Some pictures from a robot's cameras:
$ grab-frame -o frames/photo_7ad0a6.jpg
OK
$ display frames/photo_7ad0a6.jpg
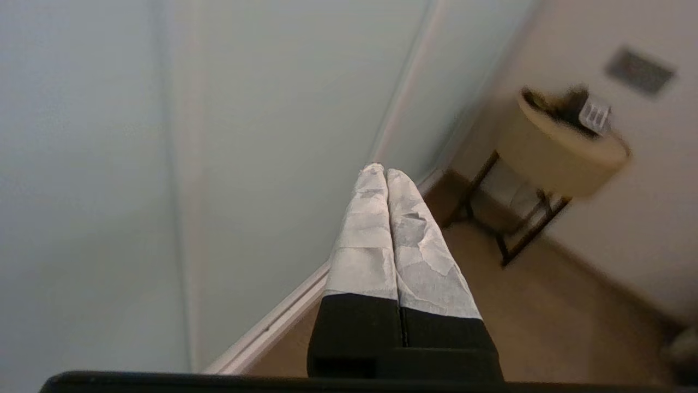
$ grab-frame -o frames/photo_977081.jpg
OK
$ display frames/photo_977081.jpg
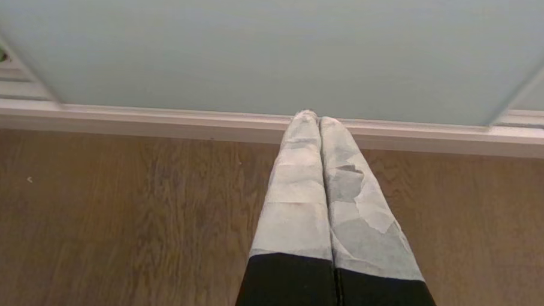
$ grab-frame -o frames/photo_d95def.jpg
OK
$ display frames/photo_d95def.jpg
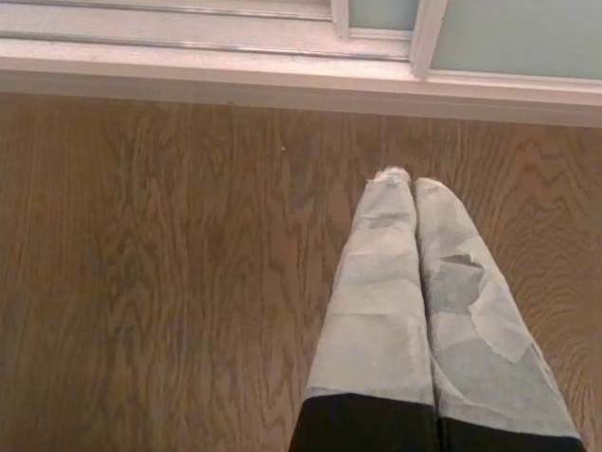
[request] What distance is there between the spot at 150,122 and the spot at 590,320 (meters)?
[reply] ~0.56 metres
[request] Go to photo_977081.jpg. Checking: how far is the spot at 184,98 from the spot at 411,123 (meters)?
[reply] ~0.45 metres
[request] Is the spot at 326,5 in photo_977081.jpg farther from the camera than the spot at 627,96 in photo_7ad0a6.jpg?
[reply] no
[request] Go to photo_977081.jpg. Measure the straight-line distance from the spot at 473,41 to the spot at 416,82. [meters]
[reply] ~0.11 metres
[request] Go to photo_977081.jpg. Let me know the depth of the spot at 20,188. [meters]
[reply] ~0.77 metres
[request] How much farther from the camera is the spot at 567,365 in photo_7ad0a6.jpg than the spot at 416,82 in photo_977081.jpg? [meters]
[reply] 0.63 metres
